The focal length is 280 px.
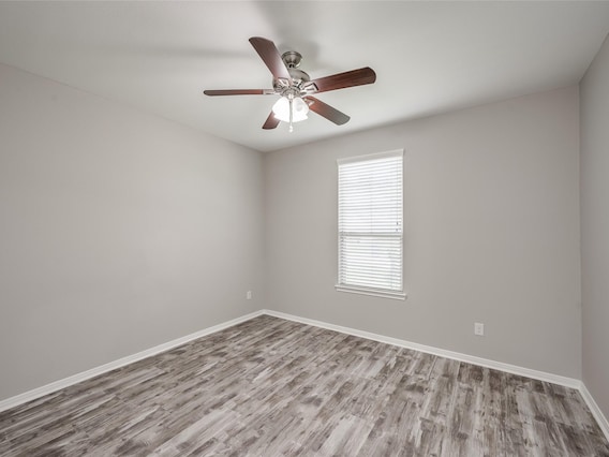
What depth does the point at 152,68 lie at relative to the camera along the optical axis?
2.27 meters

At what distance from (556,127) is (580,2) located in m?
1.26

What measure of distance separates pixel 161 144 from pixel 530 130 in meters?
3.82

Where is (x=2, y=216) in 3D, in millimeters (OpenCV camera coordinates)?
(-2354, -96, 2173)

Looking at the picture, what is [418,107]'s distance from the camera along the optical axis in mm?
3013

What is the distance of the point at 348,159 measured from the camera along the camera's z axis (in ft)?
12.5

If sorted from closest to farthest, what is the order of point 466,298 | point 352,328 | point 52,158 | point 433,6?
point 433,6 < point 52,158 < point 466,298 < point 352,328

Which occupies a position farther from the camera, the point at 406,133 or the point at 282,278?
the point at 282,278

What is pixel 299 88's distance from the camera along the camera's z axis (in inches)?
81.3

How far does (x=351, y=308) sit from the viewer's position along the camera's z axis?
3.81 meters

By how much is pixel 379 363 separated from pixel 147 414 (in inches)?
84.4

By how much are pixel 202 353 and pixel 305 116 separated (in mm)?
2726

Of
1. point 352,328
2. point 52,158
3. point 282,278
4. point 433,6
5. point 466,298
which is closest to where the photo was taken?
point 433,6

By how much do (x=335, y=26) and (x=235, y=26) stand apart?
639mm

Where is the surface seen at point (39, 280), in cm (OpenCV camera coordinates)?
(-223, 44, 234)

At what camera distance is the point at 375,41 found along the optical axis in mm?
1973

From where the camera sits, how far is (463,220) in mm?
3046

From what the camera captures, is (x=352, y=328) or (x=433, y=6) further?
(x=352, y=328)

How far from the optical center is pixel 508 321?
9.22 feet

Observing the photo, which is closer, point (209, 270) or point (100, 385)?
point (100, 385)

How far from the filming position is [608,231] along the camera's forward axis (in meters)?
1.92

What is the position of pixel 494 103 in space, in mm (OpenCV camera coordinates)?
(1915, -1258, 2884)

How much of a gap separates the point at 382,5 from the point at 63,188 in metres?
2.88
